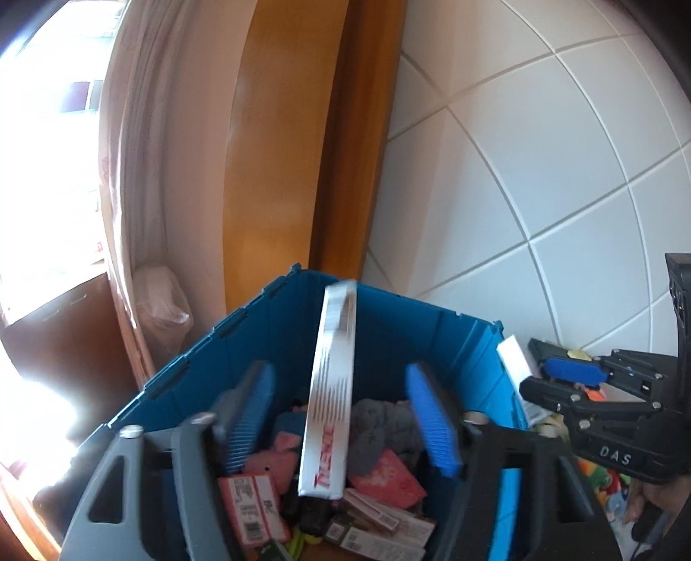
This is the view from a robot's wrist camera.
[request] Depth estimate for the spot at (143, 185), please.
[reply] Approx. 87.8 cm
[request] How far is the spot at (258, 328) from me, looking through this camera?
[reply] Approx. 38.3 cm
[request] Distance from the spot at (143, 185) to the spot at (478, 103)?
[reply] Approx. 130.4 cm
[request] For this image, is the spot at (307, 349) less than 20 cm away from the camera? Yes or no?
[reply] No
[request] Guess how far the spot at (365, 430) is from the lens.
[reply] Approx. 39.3 cm
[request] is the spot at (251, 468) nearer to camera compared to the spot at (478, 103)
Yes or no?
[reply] Yes
